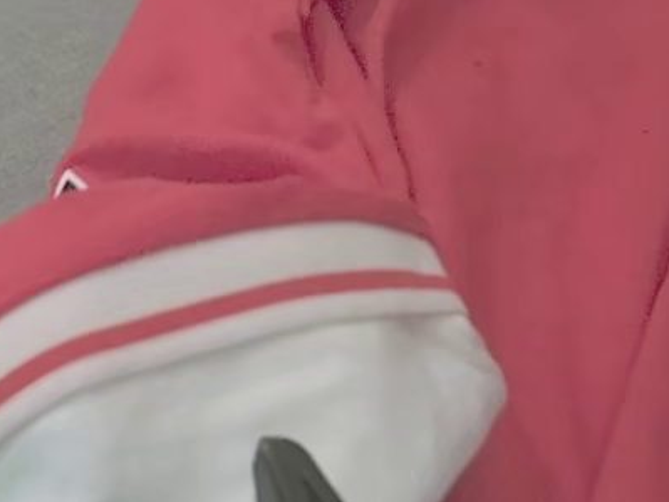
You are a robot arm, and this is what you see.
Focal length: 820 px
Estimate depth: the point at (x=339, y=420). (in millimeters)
130 mm or so.
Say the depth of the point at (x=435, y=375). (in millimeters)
It's about 144 mm away.
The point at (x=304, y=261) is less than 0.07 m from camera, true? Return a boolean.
false
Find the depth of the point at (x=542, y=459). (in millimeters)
The camera is 167 mm from the point at (x=542, y=459).
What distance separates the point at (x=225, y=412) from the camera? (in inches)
5.0 in.
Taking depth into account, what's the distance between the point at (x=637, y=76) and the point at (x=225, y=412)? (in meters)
Straight line: 0.162 m.
